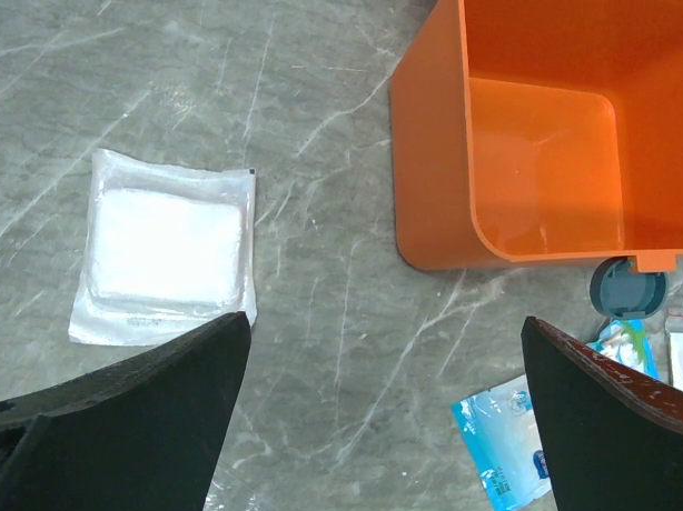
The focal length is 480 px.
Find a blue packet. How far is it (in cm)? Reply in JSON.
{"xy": [494, 416], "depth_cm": 34.8}
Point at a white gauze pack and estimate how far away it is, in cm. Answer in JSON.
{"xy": [167, 278], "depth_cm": 27.2}
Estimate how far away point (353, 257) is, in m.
0.326
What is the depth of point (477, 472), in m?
0.346
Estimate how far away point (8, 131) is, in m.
0.265
